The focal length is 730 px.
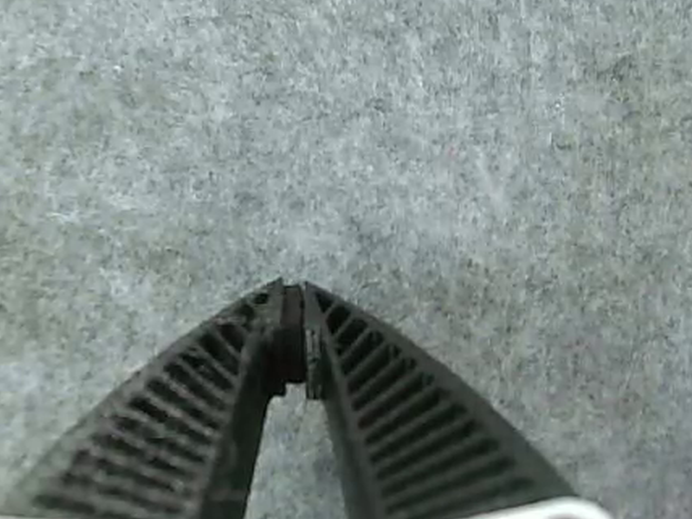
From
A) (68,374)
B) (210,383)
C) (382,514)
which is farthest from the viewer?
(68,374)

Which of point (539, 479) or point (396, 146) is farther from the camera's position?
point (396, 146)

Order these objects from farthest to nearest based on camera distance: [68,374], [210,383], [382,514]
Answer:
1. [68,374]
2. [210,383]
3. [382,514]

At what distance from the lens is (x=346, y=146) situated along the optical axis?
0.157 m

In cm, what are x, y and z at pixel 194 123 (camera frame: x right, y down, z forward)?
(-3.2, -2.9, 15.3)

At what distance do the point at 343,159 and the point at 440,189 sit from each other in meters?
0.022

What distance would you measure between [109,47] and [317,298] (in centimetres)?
7.2

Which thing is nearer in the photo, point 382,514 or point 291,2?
point 382,514

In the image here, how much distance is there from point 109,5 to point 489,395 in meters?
0.114

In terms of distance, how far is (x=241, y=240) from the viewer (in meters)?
0.151

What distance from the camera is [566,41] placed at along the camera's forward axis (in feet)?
0.547

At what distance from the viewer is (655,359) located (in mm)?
160

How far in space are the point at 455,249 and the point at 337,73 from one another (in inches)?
1.82

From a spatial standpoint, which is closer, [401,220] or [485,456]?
[485,456]

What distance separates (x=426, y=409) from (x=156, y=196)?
7.6 cm

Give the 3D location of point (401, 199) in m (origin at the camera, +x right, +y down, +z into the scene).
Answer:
(0.012, -0.013, 0.157)

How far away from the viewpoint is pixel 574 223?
162mm

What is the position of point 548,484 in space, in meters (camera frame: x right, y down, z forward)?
(0.024, 0.026, 0.088)

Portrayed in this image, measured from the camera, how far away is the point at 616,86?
0.167m

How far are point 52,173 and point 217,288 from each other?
4.1 cm

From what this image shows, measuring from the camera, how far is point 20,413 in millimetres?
142

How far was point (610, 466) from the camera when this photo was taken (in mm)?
155

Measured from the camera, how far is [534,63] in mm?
165
